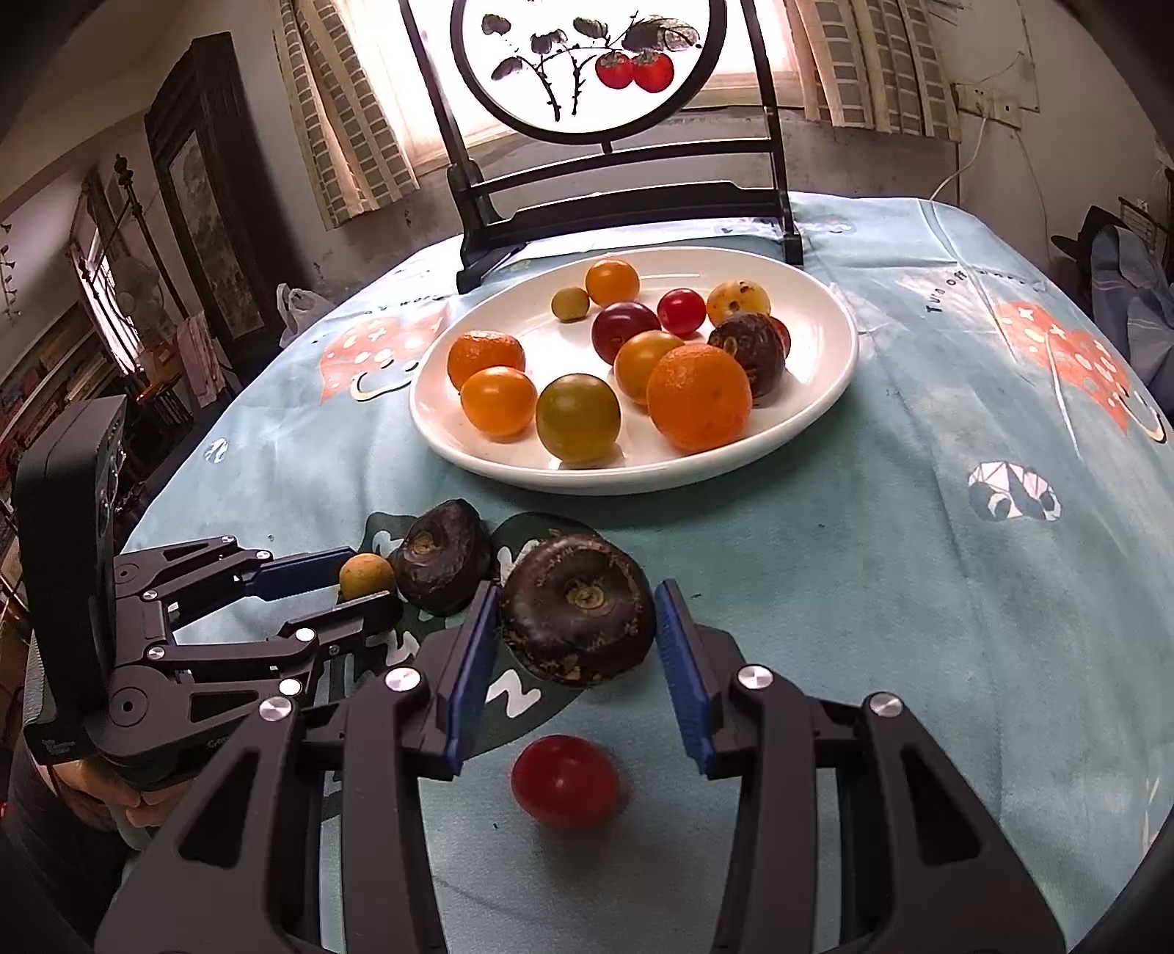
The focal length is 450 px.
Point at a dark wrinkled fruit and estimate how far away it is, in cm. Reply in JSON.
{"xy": [577, 601], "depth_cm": 11.4}
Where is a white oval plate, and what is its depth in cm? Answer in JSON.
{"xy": [829, 336], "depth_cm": 21.1}
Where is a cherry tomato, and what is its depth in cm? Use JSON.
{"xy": [564, 783], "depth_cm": 10.1}
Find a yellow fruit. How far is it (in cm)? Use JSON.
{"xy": [365, 574], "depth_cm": 17.6}
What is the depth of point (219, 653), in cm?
10.7
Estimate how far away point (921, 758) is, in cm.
4.9
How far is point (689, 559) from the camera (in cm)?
16.5
